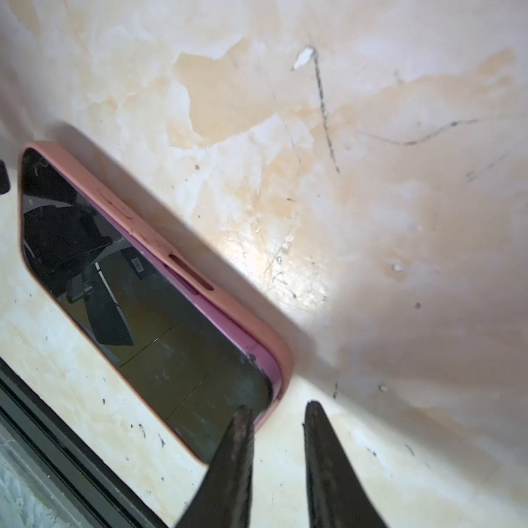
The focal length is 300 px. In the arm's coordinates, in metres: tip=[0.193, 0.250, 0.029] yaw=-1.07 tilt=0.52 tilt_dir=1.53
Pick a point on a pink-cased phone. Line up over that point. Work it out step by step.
Pink-cased phone: pixel (232, 317)
Spot straight below the gripper: (293, 387)
Gap right in the picture ≈ -0.022 m
Gap up in the picture ≈ 0.024 m
Picture right, in the arm's axes = (cos(yaw), sin(yaw)) = (cos(-1.07), sin(-1.07)) = (0.480, -0.877)
Picture up, in the arm's axes = (-sin(yaw), cos(yaw)) = (0.877, 0.480)
Move = gap right * picture right + gap up * picture up = -0.022 * (0.480, -0.877) + 0.024 * (0.877, 0.480) = (0.010, 0.031) m
Target = tip + move = (0.193, 0.250) + (0.010, 0.031) = (0.203, 0.281) m
Distance to move = sqrt(0.010^2 + 0.031^2) = 0.033 m
Already lined up (within 0.02 m)? 0.033 >= 0.02, so no
